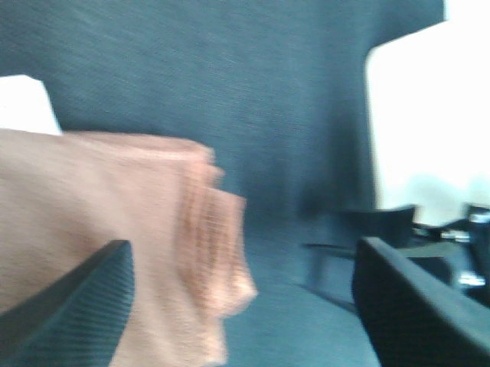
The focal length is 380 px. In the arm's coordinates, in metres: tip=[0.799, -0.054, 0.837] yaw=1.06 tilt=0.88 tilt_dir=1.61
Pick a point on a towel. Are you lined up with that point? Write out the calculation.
Towel: at (79, 191)
Where the gripper would land if it went straight down: (101, 235)
Gap right in the picture ≈ -0.011 m
Gap up in the picture ≈ 0.021 m
Picture right, in the arm's axes = (cos(yaw), sin(yaw)) = (cos(1.06), sin(1.06)) = (0.489, 0.872)
Picture up, in the arm's axes = (-sin(yaw), cos(yaw)) = (-0.872, 0.489)
Move = gap right × picture right + gap up × picture up = -0.011 × (0.489, 0.872) + 0.021 × (-0.872, 0.489) = (-0.024, 0.001) m
Target = tip + move = (0.799, -0.054) + (-0.024, 0.001) = (0.775, -0.053) m
Distance to move = √((-0.024)² + 0.001²) = 0.024 m
Lined up (within 0.02 m)? 0.024 ≥ 0.02, so no
